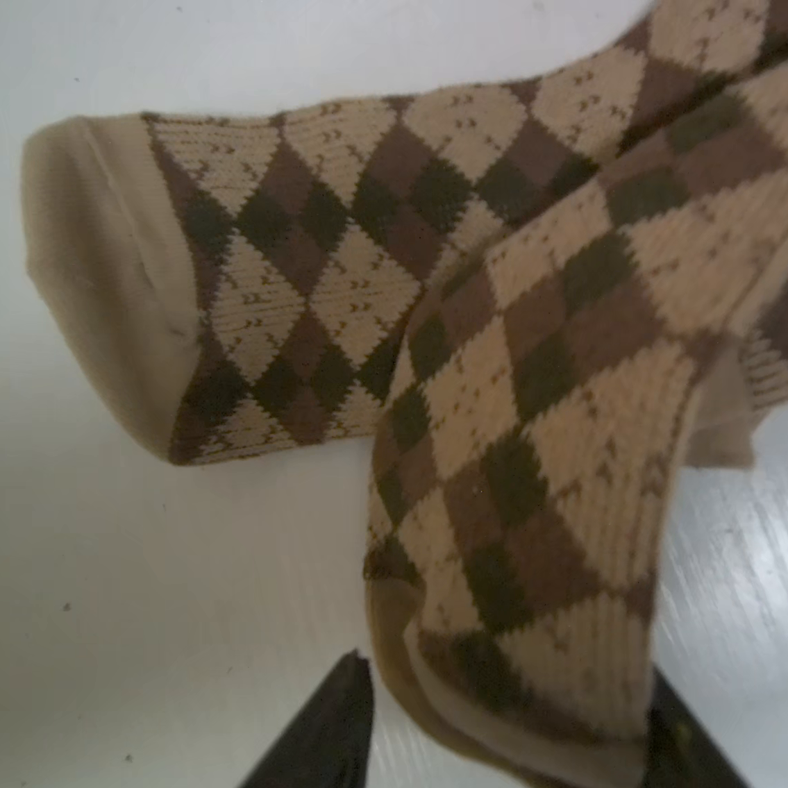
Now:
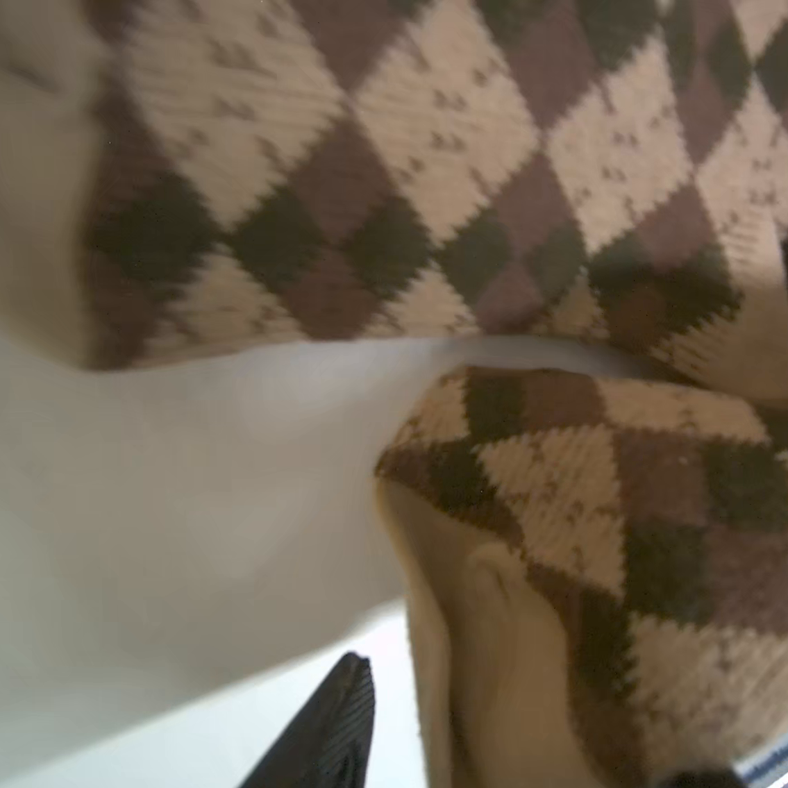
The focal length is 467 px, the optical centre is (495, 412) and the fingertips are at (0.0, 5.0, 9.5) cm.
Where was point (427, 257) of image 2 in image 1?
[353, 378]
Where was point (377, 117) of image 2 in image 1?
[321, 305]
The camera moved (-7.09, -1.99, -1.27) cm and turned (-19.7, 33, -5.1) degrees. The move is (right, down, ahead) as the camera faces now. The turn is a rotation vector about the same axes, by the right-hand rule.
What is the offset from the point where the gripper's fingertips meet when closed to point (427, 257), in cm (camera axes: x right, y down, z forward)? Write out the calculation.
Match in image 1: (353, 378)
Lens distortion: small
With the camera's turn undone = (353, 378) rotated by (19.7, -33, 5.1) degrees = (-101, 93)
Parallax in x = -101 − 427 = -528 px
Pixels from centre = -101 − 495 = -596 px
Depth = (focal length × move right − pixels from centre × move ahead) ÷ parallax = (467 × (-7.09) − (-596) × (-1.27)) ÷ (-528) = (-3311.03 − 756.92) ÷ (-528) = -4067.95 ÷ (-528) = 7.7 cm
Right of the camera ≈ -1.1 cm
Down from the camera ≈ -2.4 cm
Offset = (right, down, depth) − fingertips = (-1.1, -2.4, 7.7) − (0.0, 5.0, 9.5) = (-1.1, -7.4, -1.8) cm
If I closed now, would that point be between the fingertips? no
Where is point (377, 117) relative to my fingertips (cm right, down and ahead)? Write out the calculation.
Match in image 1: (321, 305)
Lens distortion: small
With the camera's turn undone = (321, 305) rotated by (19.7, -33, 5.1) degrees = (-225, -92)
Parallax in x = -225 − 377 = -602 px
Pixels from centre = -225 − 495 = -720 px
Depth = (focal length × move right − pixels from centre × move ahead) ÷ parallax = (467 × (-7.09) − (-720) × (-1.27)) ÷ (-602) = (-3311.03 − 914.4) ÷ (-602) = -4225.43 ÷ (-602) = 7.0 cm
Right of the camera ≈ -1.8 cm
Down from the camera ≈ -4.2 cm
Offset = (right, down, depth) − fingertips = (-1.8, -4.2, 7.0) − (0.0, 5.0, 9.5) = (-1.8, -9.2, -2.5) cm
If I closed now, would that point be between the fingertips? no
